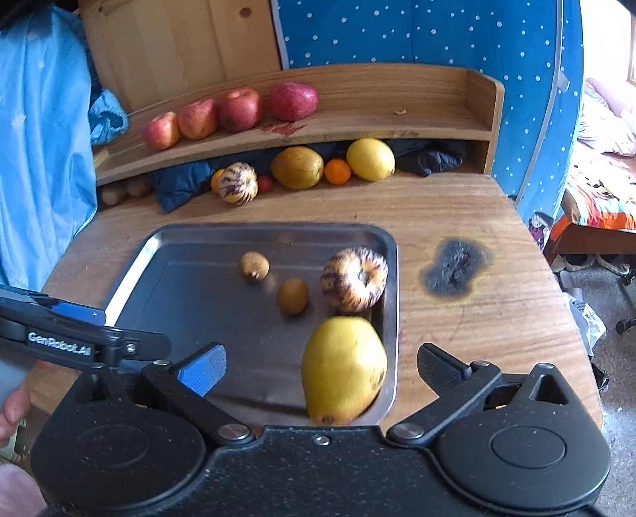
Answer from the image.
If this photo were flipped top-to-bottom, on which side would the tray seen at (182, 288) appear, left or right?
left
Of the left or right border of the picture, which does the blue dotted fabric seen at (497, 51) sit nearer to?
right
